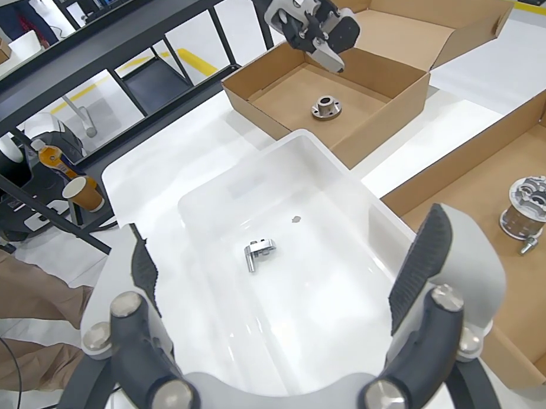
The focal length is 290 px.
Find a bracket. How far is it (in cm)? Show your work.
Location: (260, 253)
Endpoints: (246, 262), (268, 239)
Size in the image = sqrt((268 - 246)^2 + (262 - 239)^2) = 32 px
Physical size: about 4.2 cm
Distance = focal length * physical size / size in the image = 290 * 4.2 / 32 = 38.1 cm
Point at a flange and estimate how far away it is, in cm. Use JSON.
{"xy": [326, 109], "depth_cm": 50.5}
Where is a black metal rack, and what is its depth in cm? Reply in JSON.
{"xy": [90, 58], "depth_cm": 71.4}
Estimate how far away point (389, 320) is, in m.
0.305
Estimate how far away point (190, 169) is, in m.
0.519
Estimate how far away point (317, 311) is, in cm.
32.7
